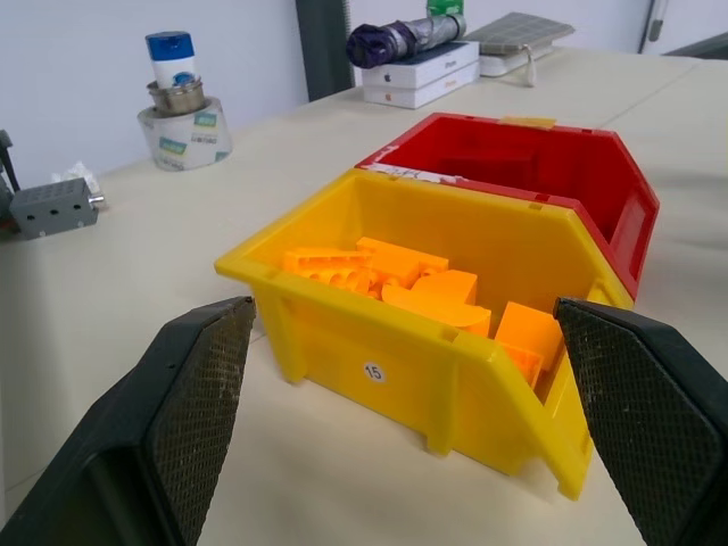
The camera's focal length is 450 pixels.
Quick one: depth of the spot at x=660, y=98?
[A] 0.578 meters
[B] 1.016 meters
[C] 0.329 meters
A
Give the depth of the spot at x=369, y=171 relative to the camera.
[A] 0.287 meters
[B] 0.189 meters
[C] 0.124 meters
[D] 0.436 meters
A
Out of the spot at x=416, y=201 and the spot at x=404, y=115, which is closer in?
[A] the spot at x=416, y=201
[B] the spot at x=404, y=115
A
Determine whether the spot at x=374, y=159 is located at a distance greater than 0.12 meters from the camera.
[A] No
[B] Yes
B
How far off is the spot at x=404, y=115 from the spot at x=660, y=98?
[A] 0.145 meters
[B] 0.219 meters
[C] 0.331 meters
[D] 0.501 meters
C
